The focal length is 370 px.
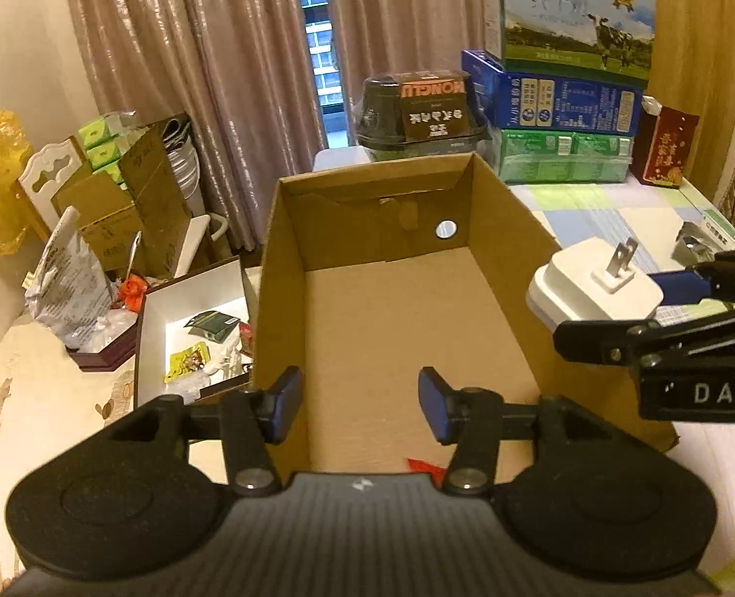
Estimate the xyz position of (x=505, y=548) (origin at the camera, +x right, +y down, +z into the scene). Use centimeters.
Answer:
(2.1, 3.9, 4.3)

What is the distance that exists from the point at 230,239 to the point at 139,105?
80.8 cm

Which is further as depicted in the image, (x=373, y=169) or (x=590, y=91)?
(x=590, y=91)

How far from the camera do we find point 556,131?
1.563 feet

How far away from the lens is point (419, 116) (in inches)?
18.28

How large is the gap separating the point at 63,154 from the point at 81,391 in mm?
843

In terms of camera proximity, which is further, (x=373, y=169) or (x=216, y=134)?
(x=216, y=134)

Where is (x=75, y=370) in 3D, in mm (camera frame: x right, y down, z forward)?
(-758, 196, 713)

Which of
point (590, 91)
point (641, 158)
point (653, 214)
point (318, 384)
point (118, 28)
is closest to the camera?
point (318, 384)

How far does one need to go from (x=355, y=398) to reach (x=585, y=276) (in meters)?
0.225

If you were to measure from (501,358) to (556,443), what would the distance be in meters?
0.273

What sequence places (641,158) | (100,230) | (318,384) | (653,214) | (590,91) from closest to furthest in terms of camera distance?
(318,384), (590,91), (653,214), (641,158), (100,230)

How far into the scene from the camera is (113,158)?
0.935 metres

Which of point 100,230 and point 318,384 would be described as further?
point 100,230

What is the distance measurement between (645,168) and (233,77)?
1431 millimetres

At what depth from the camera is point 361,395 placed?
12.52 inches

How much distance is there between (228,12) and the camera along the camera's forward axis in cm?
100.9

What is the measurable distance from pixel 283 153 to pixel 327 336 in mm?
1360

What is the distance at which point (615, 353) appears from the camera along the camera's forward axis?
0.114 metres

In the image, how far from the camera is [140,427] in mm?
77

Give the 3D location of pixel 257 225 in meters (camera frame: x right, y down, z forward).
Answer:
(-0.528, -0.352, 1.682)

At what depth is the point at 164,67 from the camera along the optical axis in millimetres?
1117

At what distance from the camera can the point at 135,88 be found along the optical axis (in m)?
1.187
